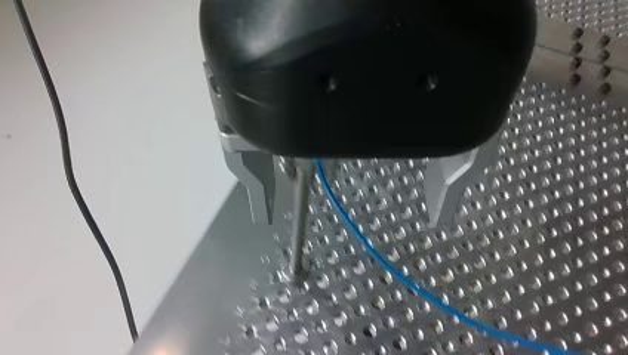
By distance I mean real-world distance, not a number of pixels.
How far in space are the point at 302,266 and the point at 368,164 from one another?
0.363ft

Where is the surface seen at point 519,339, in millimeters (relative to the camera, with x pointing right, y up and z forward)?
(130, -96, 293)

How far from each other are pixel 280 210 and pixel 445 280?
13.0cm

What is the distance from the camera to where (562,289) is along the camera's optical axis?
0.324m

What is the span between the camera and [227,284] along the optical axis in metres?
0.304

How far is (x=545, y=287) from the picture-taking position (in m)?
0.323

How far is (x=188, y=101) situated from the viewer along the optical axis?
0.443 metres

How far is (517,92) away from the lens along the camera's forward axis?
44.8 cm

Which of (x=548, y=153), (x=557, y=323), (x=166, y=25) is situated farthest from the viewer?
(x=166, y=25)

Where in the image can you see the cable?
(391,272)

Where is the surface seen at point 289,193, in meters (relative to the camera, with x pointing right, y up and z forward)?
(-0.023, -0.001, 0.353)

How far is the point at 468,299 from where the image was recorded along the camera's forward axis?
313mm

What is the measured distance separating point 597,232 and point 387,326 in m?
0.191

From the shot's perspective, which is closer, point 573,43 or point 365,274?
point 365,274

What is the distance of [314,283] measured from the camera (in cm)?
31.0

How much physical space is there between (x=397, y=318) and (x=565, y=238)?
15.4 cm

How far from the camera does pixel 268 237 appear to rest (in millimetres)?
327

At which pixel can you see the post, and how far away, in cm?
(296, 222), 25.9 cm

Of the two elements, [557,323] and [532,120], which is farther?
[532,120]
